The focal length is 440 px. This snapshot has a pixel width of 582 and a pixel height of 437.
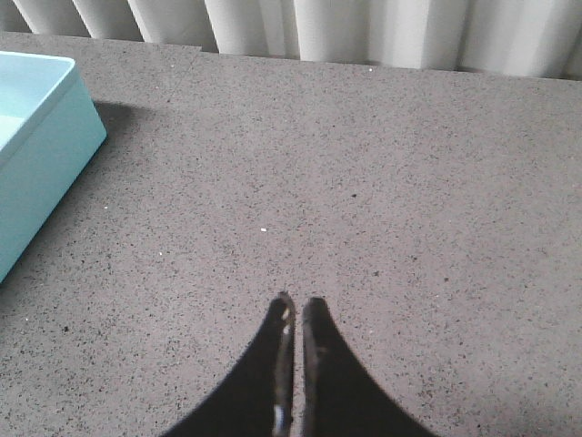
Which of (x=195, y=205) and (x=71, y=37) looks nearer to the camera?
(x=195, y=205)

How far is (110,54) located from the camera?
670mm

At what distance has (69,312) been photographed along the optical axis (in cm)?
41.6

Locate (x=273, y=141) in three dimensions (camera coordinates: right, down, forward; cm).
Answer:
(-2.5, -7.9, 52.2)

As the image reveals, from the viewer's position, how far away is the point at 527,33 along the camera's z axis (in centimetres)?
51.0

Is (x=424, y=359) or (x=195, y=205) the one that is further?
(x=195, y=205)

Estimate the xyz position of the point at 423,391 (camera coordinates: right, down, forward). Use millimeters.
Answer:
(98, 139, 343)

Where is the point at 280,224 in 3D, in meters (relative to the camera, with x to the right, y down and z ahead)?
(-0.014, 0.016, 0.450)

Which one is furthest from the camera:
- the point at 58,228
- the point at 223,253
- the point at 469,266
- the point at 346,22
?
the point at 346,22

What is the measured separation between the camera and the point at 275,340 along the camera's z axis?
89 mm

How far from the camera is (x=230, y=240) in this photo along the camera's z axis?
0.445 m

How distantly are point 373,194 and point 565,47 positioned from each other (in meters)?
0.292

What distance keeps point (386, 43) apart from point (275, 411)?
582 millimetres

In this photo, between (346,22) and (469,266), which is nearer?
(469,266)

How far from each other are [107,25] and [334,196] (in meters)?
0.477

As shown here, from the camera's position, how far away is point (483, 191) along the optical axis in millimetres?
446

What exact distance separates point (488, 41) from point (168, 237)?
447 mm

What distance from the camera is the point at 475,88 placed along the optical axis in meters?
0.535

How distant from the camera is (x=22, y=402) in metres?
0.371

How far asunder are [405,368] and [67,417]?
0.273 m

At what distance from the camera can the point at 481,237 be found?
0.415 meters

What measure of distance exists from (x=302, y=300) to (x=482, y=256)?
16.7 cm

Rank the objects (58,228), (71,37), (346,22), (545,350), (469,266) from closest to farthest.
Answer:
1. (545,350)
2. (469,266)
3. (58,228)
4. (346,22)
5. (71,37)
